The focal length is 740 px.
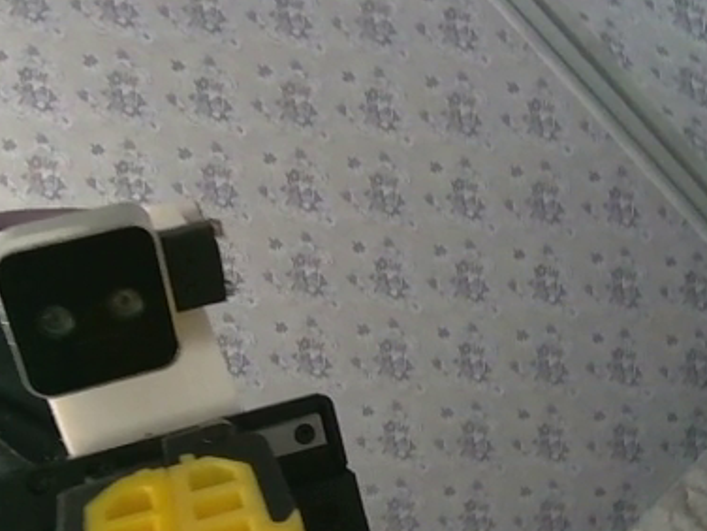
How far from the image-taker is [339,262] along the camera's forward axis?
30.46 inches

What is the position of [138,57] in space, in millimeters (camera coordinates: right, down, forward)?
(-215, -207, 724)

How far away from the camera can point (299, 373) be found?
0.768 meters

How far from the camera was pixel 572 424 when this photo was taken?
32.87 inches

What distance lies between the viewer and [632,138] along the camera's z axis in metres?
0.822

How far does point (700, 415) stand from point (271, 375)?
487 millimetres

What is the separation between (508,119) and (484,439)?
1.124 ft

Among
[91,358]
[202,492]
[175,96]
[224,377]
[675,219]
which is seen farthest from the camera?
[675,219]

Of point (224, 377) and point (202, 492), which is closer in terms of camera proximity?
point (202, 492)

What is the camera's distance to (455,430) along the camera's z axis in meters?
0.806

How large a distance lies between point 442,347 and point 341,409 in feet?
0.418

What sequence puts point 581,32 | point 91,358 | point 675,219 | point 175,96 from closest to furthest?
point 91,358
point 175,96
point 581,32
point 675,219

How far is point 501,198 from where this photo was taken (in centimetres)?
80.7

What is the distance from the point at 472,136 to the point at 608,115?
14.5cm

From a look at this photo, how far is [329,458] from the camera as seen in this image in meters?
0.213

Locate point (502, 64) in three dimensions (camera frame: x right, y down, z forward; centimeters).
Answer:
(15.2, -20.7, 80.2)

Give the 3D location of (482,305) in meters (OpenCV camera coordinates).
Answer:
(0.135, 0.044, 0.808)

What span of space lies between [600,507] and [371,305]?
1.154 feet

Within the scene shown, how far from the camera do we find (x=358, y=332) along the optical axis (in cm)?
78.0

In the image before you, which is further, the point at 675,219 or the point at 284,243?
the point at 675,219

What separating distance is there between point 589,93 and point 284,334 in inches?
15.93

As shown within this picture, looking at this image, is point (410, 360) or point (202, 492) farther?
point (410, 360)

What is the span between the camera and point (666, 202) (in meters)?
0.846
